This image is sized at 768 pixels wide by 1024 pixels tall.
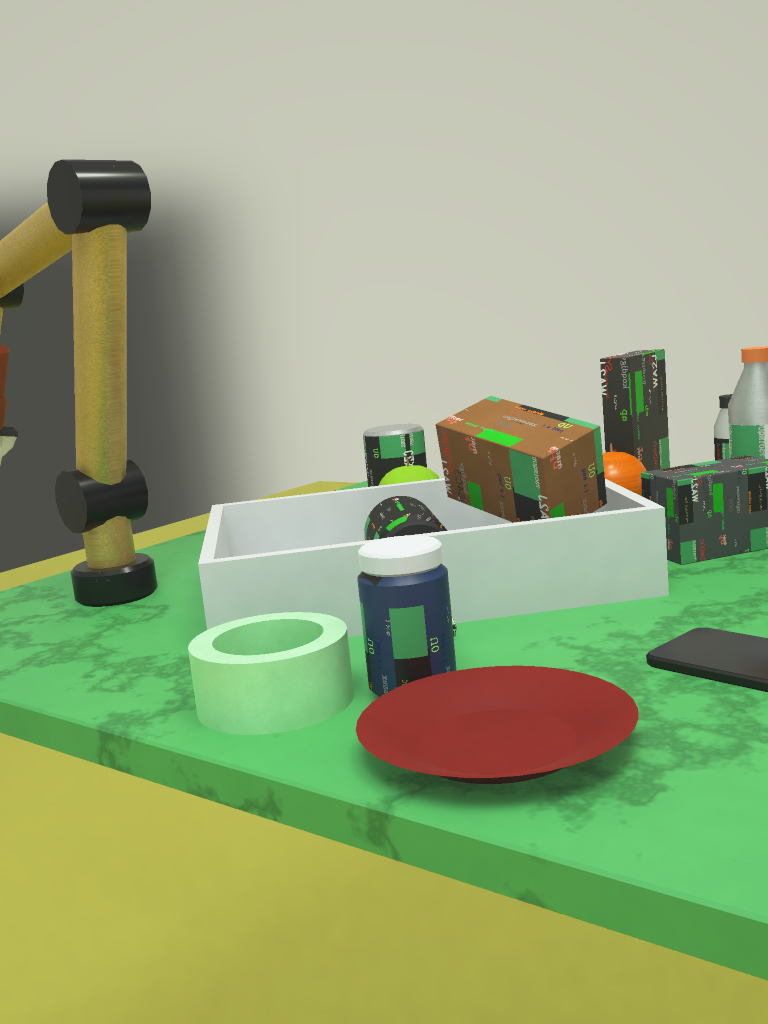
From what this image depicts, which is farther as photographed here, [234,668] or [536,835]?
[234,668]

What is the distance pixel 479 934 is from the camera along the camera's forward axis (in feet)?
6.62

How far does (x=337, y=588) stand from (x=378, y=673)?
156 millimetres

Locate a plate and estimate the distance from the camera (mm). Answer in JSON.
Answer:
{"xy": [497, 723], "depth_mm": 650}

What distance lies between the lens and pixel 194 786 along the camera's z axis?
66.6 cm

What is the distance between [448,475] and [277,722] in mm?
372

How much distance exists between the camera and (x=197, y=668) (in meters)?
0.69

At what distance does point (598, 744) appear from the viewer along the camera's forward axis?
585mm

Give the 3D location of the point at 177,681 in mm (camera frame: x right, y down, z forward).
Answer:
(-154, 127, 795)

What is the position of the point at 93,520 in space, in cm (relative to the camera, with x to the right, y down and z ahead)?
(-27.6, 0.8, 101.2)

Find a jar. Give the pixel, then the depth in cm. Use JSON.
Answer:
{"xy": [405, 611], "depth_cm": 68.8}

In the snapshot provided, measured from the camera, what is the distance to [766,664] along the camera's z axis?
691 millimetres

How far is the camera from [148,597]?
1045mm

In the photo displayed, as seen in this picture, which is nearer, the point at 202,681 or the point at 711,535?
the point at 202,681

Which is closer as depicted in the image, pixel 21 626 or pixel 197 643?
pixel 197 643

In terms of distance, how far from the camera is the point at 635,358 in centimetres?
121.7

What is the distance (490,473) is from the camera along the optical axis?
932 millimetres

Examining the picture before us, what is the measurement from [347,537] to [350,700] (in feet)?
1.30

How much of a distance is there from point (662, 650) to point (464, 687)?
149mm
